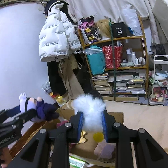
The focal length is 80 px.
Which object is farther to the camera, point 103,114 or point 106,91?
point 106,91

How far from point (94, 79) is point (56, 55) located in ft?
1.76

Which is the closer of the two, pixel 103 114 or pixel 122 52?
pixel 103 114

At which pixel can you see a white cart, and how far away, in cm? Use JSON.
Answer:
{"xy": [159, 81], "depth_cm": 55.2}

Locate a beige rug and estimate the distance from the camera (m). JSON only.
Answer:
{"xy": [160, 119], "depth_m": 0.209}

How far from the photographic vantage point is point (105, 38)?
81.1 centimetres

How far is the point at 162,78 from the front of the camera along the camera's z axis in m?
0.53

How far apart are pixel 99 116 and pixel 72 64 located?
96.8 cm

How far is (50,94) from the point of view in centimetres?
106.2

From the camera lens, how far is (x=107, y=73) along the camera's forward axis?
945 millimetres

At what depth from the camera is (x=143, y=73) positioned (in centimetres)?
78.5

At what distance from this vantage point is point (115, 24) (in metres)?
0.65

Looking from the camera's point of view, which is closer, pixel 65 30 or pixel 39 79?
pixel 65 30

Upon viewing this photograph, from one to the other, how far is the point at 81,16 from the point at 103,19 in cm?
36.2

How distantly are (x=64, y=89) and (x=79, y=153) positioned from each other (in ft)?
2.90

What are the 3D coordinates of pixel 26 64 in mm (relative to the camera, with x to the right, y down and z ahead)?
(-774, -259, 904)

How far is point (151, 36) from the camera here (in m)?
0.66

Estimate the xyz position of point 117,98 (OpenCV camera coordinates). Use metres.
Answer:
(0.430, 0.186, 0.996)

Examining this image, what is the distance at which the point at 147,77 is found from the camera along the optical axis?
28.65 inches
